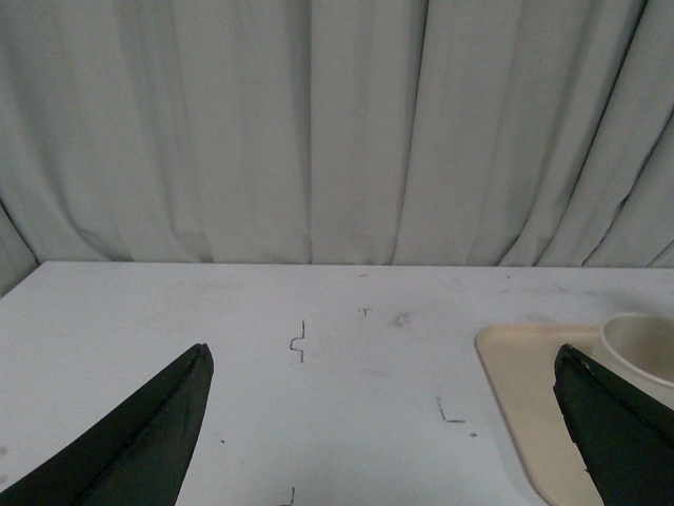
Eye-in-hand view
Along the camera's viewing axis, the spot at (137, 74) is 46.0 cm out.
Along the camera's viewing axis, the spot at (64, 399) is 41.2 cm out.
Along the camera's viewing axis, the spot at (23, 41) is 44.8 cm out.
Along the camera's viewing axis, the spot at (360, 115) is 48.3 cm out.
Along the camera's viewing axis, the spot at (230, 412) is 40.0 cm out.
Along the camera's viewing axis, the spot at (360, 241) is 60.2 cm out.
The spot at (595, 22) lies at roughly 44.0 cm from the camera.
